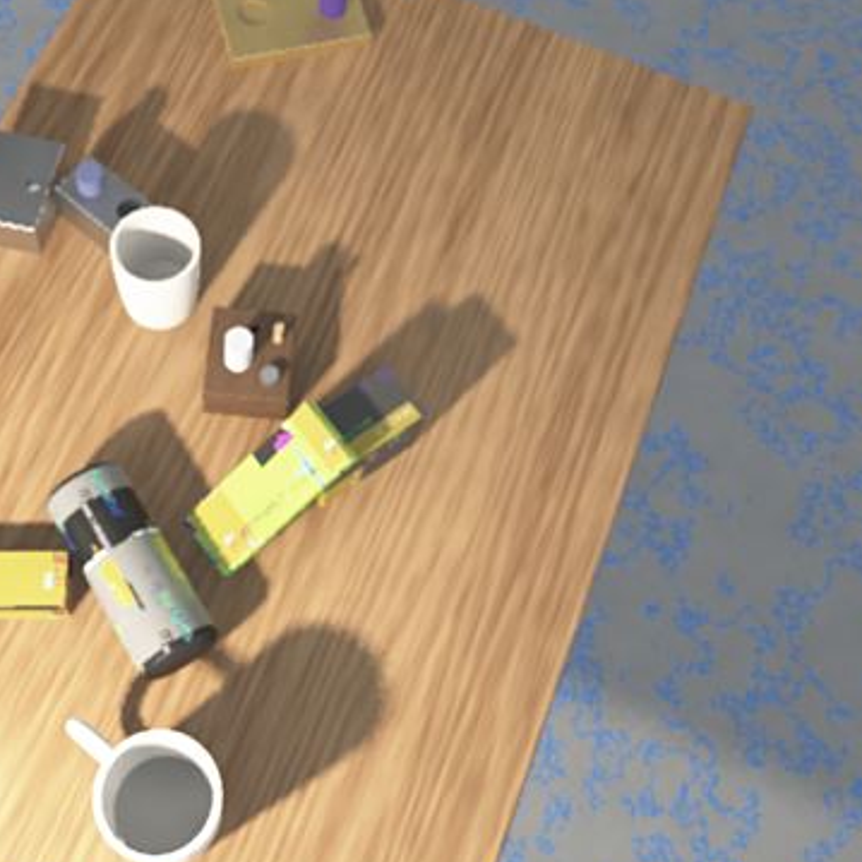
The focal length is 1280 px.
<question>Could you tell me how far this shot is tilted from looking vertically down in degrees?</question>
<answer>22°.</answer>
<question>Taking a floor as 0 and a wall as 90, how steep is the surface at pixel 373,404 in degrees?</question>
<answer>0°.</answer>
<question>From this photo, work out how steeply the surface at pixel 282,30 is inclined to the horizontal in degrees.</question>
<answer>1°.</answer>
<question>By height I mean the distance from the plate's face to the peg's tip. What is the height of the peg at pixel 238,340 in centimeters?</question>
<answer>3.1 cm.</answer>
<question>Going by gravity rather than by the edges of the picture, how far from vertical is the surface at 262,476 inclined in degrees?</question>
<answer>51°.</answer>
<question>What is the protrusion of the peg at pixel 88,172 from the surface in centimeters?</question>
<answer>1.7 cm.</answer>
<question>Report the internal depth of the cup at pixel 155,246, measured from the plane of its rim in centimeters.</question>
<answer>6.5 cm.</answer>
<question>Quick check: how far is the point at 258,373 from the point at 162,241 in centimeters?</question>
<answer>12.0 cm.</answer>
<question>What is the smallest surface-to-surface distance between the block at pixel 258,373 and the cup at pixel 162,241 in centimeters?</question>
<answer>1.7 cm.</answer>
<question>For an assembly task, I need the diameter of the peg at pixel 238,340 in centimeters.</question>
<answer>1.7 cm.</answer>
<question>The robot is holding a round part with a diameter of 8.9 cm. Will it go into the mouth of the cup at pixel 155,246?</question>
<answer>No.</answer>
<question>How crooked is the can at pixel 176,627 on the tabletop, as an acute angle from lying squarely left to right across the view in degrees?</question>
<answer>56°.</answer>
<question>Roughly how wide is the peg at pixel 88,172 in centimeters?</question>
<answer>1.8 cm.</answer>
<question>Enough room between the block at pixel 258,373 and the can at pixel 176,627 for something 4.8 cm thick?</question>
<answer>Yes.</answer>
